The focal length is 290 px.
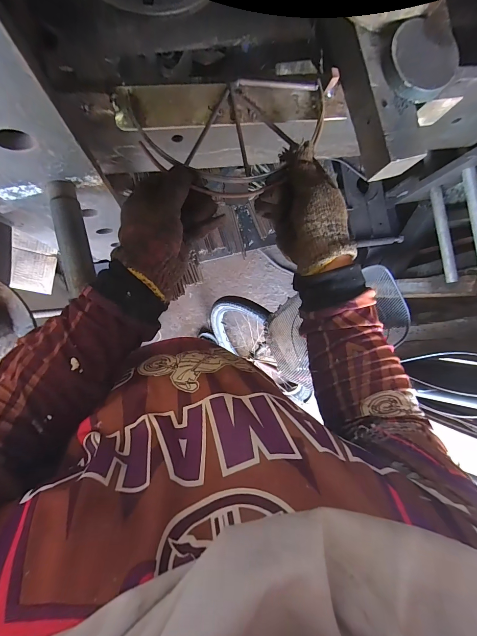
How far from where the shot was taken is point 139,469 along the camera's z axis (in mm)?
210

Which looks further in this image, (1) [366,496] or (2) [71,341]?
(2) [71,341]

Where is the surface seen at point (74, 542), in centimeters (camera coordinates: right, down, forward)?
(-8.2, 11.2, 14.6)

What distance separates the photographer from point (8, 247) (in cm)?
56.8

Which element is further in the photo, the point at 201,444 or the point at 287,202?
the point at 287,202

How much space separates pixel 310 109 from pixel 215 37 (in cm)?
30.1

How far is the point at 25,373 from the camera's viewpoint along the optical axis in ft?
0.820

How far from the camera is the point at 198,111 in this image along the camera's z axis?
344 millimetres

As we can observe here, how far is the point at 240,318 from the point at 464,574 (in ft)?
3.826

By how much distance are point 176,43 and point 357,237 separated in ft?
2.366

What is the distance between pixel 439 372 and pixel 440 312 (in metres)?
0.230

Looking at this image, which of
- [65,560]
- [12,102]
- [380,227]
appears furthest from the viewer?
[380,227]

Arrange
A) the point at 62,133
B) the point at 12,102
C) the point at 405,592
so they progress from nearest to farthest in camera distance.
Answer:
the point at 405,592
the point at 12,102
the point at 62,133

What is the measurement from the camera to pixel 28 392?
0.806ft

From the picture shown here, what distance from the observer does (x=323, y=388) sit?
1.167 feet

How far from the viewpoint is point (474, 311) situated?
89.3 cm

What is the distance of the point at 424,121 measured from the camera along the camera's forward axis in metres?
0.385

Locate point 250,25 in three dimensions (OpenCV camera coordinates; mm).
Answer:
(21, -507, 509)

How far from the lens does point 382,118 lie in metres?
0.332

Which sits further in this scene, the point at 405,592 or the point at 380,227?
the point at 380,227

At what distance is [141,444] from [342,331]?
232 mm

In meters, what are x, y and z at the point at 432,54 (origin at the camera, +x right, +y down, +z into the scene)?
(0.213, -0.289, 0.321)

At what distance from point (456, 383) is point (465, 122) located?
0.658 meters
